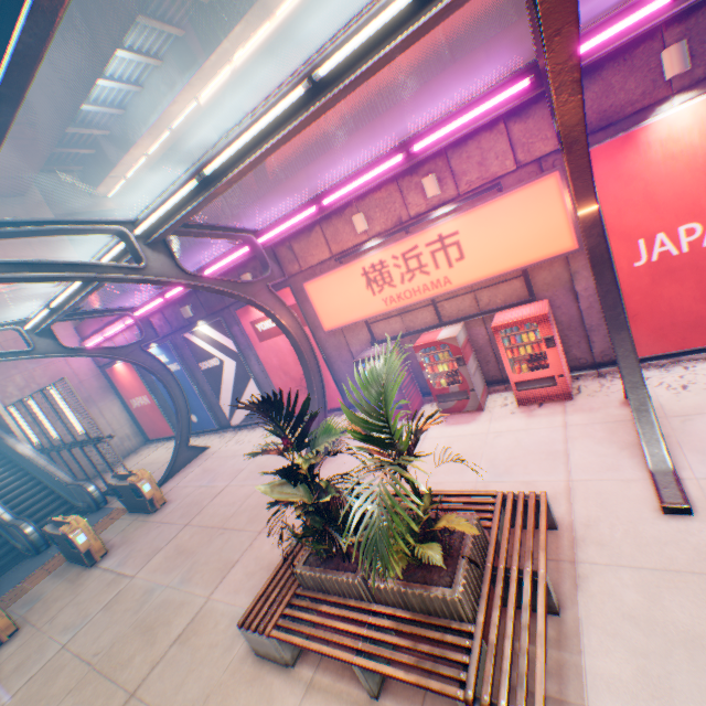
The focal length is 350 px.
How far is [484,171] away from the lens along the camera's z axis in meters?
7.41

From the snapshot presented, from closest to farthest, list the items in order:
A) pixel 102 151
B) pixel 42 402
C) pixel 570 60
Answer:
1. pixel 570 60
2. pixel 42 402
3. pixel 102 151

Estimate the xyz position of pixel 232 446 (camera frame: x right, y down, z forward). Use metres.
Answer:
(-4.67, 3.60, 13.65)

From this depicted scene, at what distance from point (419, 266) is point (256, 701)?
8237 millimetres

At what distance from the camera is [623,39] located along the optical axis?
517cm

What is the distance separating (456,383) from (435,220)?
12.9 feet

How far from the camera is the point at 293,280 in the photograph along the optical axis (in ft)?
35.4

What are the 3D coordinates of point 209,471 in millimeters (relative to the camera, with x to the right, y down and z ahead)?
(-4996, 4115, 12250)

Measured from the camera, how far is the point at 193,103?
637 inches

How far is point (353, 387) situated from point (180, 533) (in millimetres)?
7826

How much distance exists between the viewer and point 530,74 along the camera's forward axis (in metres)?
5.78

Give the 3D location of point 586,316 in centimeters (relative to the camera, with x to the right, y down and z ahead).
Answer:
(509, -81, 771)

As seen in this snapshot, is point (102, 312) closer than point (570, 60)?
No

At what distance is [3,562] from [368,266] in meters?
15.8

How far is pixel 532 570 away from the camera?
4.02 meters

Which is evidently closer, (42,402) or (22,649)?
(22,649)

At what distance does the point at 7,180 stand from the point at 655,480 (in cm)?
2442

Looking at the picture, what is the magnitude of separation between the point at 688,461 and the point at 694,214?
4.31 metres

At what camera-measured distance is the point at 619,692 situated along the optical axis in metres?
3.25

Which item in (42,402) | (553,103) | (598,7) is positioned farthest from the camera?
(42,402)

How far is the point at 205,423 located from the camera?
16062 mm

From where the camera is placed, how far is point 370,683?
3932 millimetres

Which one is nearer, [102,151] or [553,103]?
[553,103]
